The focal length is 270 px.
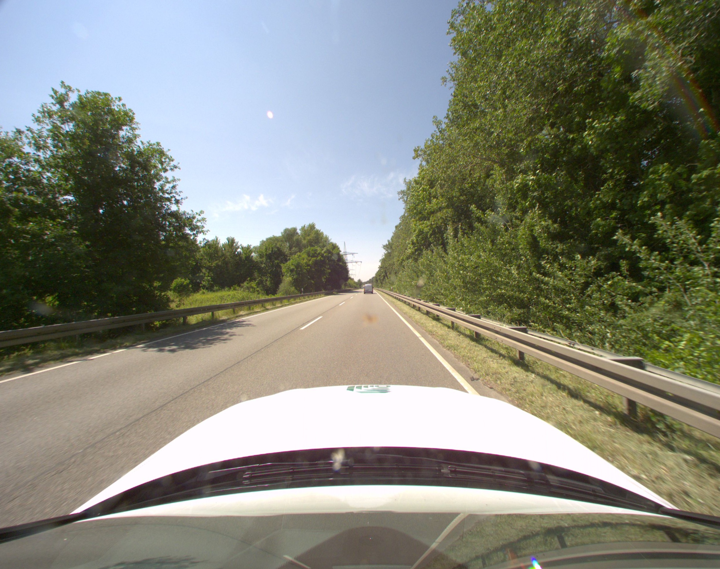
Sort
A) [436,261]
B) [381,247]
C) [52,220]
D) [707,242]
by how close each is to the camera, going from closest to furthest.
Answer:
[707,242] < [52,220] < [436,261] < [381,247]

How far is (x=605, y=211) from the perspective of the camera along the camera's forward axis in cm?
922

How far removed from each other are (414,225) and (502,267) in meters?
17.6

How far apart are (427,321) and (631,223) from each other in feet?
26.0

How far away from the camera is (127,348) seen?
23.1 ft

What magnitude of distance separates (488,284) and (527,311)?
1.54 metres

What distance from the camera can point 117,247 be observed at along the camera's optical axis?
1042cm

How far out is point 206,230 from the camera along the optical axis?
13.2 meters

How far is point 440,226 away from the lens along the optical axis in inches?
681

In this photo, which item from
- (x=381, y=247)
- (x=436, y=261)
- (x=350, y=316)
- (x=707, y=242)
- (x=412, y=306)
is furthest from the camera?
(x=381, y=247)

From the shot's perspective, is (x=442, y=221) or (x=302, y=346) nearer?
(x=302, y=346)

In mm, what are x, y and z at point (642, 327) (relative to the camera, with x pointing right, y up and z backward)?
(4939, -788, -4795)

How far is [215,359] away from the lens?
5.74m

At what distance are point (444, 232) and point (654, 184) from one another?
36.7 ft

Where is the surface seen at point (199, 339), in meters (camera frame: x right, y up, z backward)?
(-4.97, -1.67, -8.07)

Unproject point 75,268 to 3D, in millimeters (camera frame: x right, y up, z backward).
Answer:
(-8729, 430, -8126)

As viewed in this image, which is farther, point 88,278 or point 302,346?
point 88,278

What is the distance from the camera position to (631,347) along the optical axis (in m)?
5.07

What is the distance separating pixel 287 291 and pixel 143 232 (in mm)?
25707

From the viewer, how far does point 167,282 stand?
40.6 feet

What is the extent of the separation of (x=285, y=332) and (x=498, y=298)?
25.2 feet

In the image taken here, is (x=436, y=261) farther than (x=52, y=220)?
Yes

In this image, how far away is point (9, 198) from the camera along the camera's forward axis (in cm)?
674
